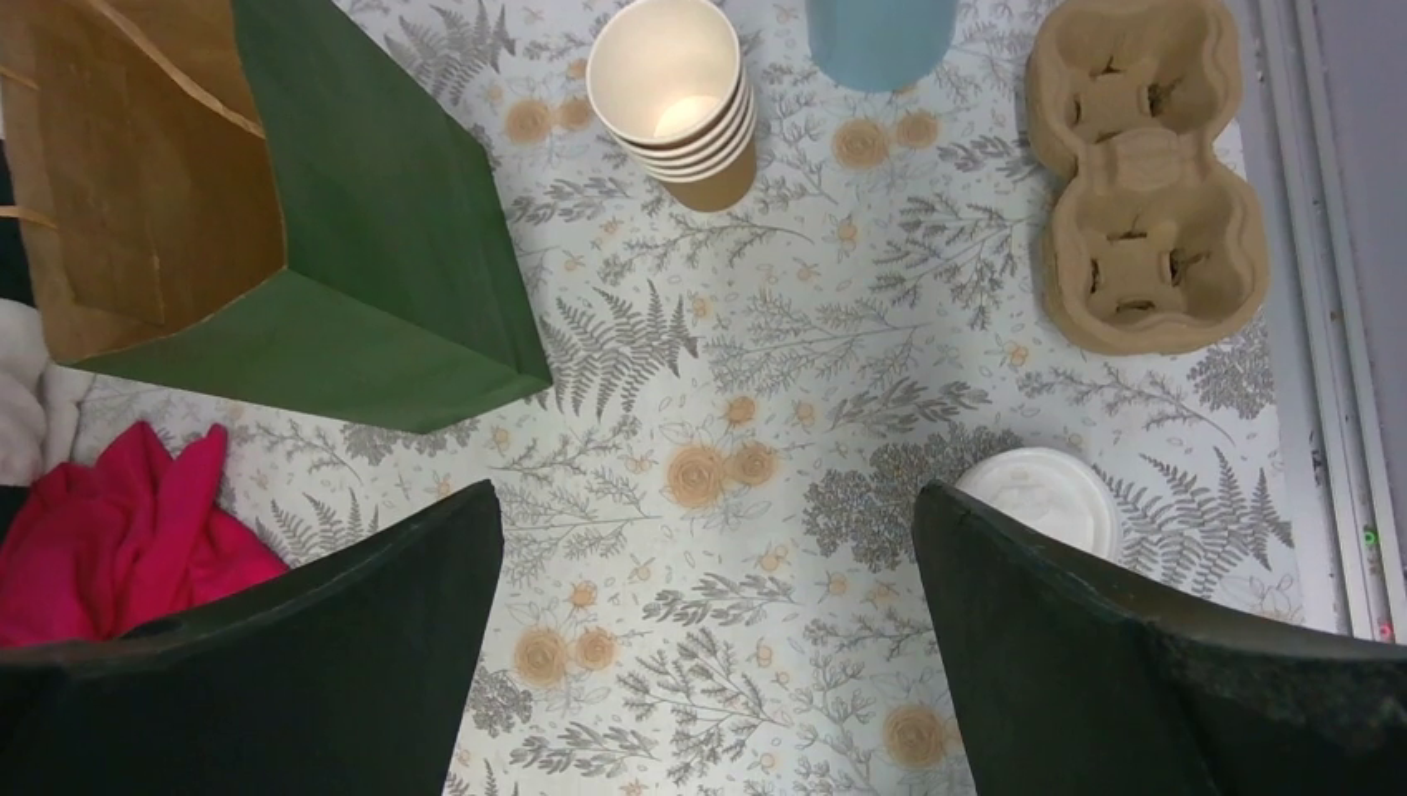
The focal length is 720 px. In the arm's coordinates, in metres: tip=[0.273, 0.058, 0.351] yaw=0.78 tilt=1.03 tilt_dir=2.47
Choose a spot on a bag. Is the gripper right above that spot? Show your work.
Bag: at (231, 120)
Going straight down, the gripper lands at: (818, 502)
Error right in the picture ≈ -0.330 m
Error up in the picture ≈ 0.228 m
Picture right, in the arm's axes = (cos(yaw), sin(yaw)) = (cos(0.78), sin(0.78)) = (0.711, 0.703)
Picture up, in the arm's axes = (-sin(yaw), cos(yaw)) = (-0.703, 0.711)
Move = error right × picture right + error up × picture up = -0.330 × (0.711, 0.703) + 0.228 × (-0.703, 0.711) = (-0.395, -0.070) m
Target = tip + move = (0.273, 0.058) + (-0.395, -0.070) = (-0.122, -0.012) m
Distance to move = √((-0.395)² + (-0.070)²) = 0.401 m
Lined up (within 0.02 m)? 0.401 ≥ 0.02, so no
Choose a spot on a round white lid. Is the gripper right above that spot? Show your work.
Round white lid: at (1032, 481)
Going straight down, the gripper lands at: (818, 502)
Error right in the picture ≈ 0.127 m
Error up in the picture ≈ 0.011 m
Picture right, in the arm's axes = (cos(yaw), sin(yaw)) = (cos(0.78), sin(0.78)) = (0.711, 0.703)
Picture up, in the arm's axes = (-sin(yaw), cos(yaw)) = (-0.703, 0.711)
Move = error right × picture right + error up × picture up = 0.127 × (0.711, 0.703) + 0.011 × (-0.703, 0.711) = (0.083, 0.097) m
Target = tip + move = (0.273, 0.058) + (0.083, 0.097) = (0.356, 0.155) m
Distance to move = √(0.083² + 0.097²) = 0.128 m
Lined up (within 0.02 m)? 0.128 ≥ 0.02, so no
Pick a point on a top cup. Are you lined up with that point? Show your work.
Top cup: at (666, 53)
Going straight down, the gripper lands at: (818, 502)
Error right in the picture ≈ -0.076 m
Error up in the picture ≈ 0.268 m
Picture right, in the arm's axes = (cos(yaw), sin(yaw)) = (cos(0.78), sin(0.78)) = (0.711, 0.703)
Picture up, in the arm's axes = (-sin(yaw), cos(yaw)) = (-0.703, 0.711)
Move = error right × picture right + error up × picture up = -0.076 × (0.711, 0.703) + 0.268 × (-0.703, 0.711) = (-0.242, 0.137) m
Target = tip + move = (0.273, 0.058) + (-0.242, 0.137) = (0.031, 0.195) m
Distance to move = √((-0.242)² + 0.137²) = 0.278 m
Lined up (within 0.02 m)? 0.278 ≥ 0.02, so no
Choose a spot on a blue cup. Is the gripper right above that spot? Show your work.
Blue cup: at (881, 40)
Going straight down, the gripper lands at: (818, 502)
Error right in the picture ≈ 0.054 m
Error up in the picture ≈ 0.294 m
Picture right, in the arm's axes = (cos(yaw), sin(yaw)) = (cos(0.78), sin(0.78)) = (0.711, 0.703)
Picture up, in the arm's axes = (-sin(yaw), cos(yaw)) = (-0.703, 0.711)
Move = error right × picture right + error up × picture up = 0.054 × (0.711, 0.703) + 0.294 × (-0.703, 0.711) = (-0.168, 0.247) m
Target = tip + move = (0.273, 0.058) + (-0.168, 0.247) = (0.105, 0.305) m
Distance to move = √((-0.168)² + 0.247²) = 0.299 m
Lined up (within 0.02 m)? 0.299 ≥ 0.02, so no
